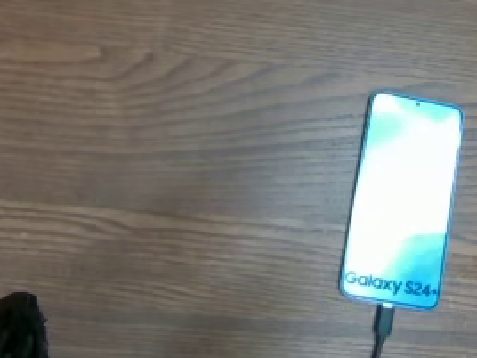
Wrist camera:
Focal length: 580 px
Can you estimate how wide the phone located at (x=392, y=264) actually is?
3.0 inches
what length is the phone located at (x=392, y=264)
6.2 inches
